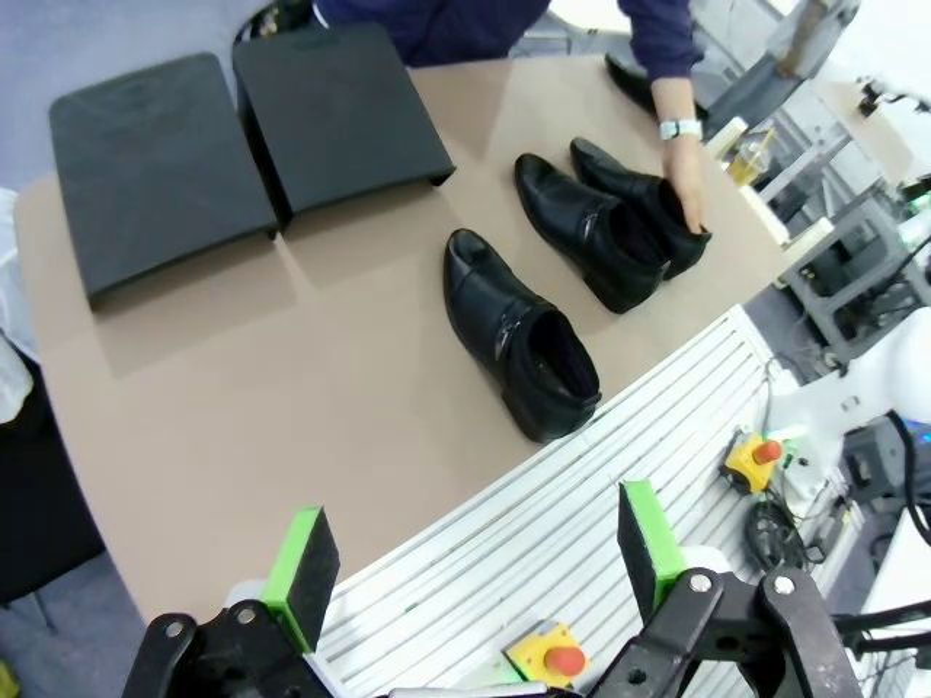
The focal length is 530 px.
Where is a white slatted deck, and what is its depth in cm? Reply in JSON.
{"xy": [582, 511], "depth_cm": 71.8}
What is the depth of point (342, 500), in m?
0.483
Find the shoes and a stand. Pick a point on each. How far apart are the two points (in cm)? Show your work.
Shoes: at (524, 338), depth ≈ 52.2 cm
Stand: at (341, 115), depth ≈ 56.2 cm
Offset in the image plane ≈ 33.5 cm
Depth offset = 56.2 − 52.2 = 4.0 cm
Distance = √(offset in the image plane² + depth offset²) = √(33.5² + 4.0²) = 33.7 cm
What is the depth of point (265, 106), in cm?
52.0
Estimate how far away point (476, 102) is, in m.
0.783
